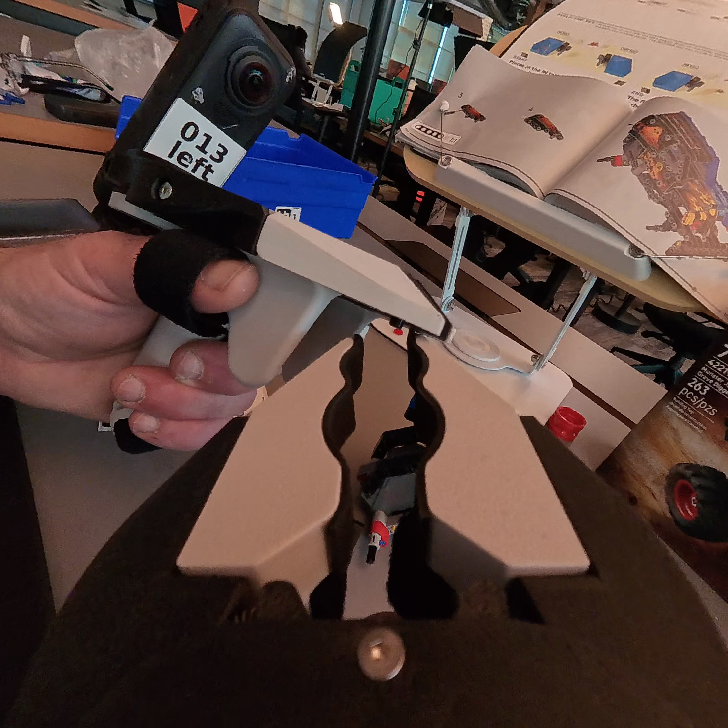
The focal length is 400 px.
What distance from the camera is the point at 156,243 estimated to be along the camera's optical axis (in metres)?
0.137

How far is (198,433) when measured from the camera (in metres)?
0.184

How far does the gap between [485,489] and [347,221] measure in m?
0.622

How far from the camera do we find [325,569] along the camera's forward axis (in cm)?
7.3

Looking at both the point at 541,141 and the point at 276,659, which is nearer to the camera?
the point at 276,659

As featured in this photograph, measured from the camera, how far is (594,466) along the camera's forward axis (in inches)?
14.25

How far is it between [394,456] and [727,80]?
17.53 inches

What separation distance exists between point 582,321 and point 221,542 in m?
3.316

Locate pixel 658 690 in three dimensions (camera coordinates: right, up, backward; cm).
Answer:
(3.6, -4.1, -4.6)

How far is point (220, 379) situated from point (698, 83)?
47.8 centimetres

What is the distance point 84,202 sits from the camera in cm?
49.9

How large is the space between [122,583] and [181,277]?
9.7 centimetres

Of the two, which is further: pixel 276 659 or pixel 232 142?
pixel 232 142

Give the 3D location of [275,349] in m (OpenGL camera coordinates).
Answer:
(-0.030, 0.005, -0.140)

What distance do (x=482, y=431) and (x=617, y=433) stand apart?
41.9 cm

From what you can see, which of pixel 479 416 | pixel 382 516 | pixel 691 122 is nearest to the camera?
pixel 479 416

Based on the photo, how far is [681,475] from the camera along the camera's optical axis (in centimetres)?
29.3

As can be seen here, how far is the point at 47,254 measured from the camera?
16.2 cm

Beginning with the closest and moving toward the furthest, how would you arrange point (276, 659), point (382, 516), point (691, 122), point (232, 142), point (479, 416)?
point (276, 659) < point (479, 416) < point (232, 142) < point (382, 516) < point (691, 122)

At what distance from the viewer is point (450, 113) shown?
0.424m

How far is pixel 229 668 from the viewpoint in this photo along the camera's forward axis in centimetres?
4.8

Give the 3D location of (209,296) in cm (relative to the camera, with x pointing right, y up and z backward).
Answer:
(-5.1, 2.2, -13.6)

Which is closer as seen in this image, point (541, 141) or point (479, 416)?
point (479, 416)
